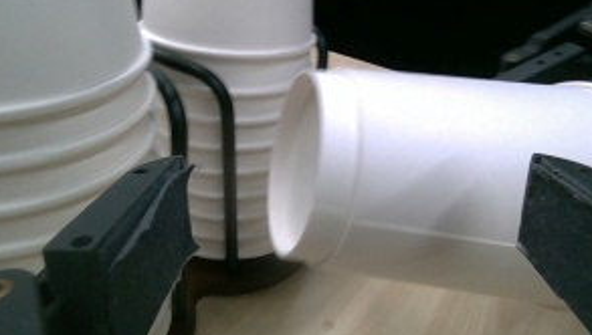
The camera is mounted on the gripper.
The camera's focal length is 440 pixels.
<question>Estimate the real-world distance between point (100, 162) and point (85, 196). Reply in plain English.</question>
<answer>About 1.1 cm.</answer>
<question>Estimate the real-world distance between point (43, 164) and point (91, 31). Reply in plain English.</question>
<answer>About 3.9 cm.</answer>
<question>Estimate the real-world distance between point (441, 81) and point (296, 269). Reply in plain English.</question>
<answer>About 16.0 cm.</answer>
